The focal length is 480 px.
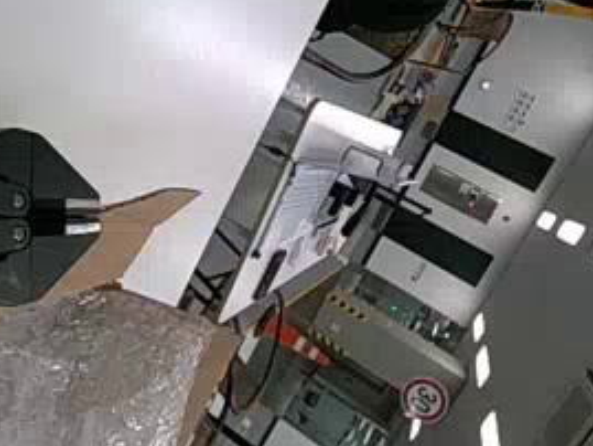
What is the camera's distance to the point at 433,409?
4754 millimetres

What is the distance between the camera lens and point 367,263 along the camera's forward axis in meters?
11.185

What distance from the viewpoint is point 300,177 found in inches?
44.28

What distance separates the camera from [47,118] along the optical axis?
284mm

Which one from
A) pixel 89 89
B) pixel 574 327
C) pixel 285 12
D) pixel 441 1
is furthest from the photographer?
pixel 574 327

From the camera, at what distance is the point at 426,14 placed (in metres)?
1.068

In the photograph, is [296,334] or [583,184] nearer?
[296,334]

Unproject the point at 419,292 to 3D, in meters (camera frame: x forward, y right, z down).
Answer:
(10.741, 2.761, 1.555)

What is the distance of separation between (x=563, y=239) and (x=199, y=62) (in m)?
7.872

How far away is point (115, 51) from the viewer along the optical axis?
0.991 ft

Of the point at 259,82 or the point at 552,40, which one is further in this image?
the point at 552,40

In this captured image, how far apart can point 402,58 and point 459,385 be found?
24.688ft

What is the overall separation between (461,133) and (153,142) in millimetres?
10626

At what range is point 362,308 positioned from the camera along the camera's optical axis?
8.605m

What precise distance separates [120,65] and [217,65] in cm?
11.2

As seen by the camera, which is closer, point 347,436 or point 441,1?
point 441,1

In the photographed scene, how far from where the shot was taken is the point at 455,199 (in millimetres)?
10346

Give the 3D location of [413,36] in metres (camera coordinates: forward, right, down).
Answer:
(1.345, 0.331, -0.529)

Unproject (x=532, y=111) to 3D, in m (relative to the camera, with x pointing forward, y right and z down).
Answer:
(9.638, 4.774, -2.262)

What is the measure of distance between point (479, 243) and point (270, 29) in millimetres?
10543

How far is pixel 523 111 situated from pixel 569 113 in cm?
83.9

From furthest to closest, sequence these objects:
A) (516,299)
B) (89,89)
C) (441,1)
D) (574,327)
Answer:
(516,299), (574,327), (441,1), (89,89)

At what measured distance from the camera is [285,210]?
1157mm
